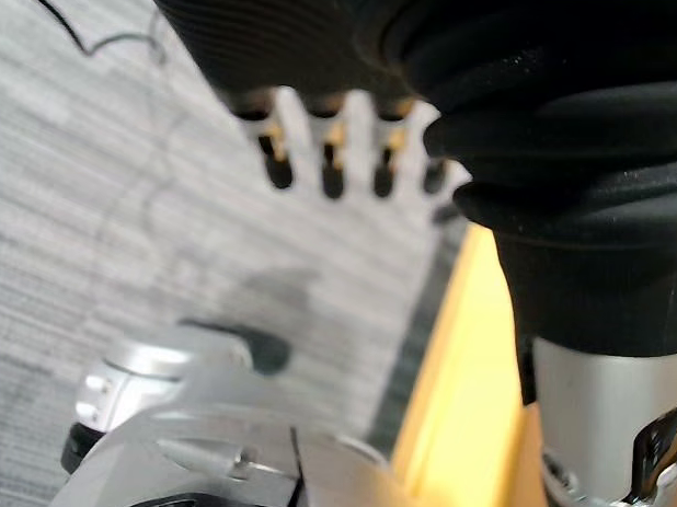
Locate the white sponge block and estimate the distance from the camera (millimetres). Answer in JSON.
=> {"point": null, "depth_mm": null}
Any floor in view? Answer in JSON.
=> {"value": true}
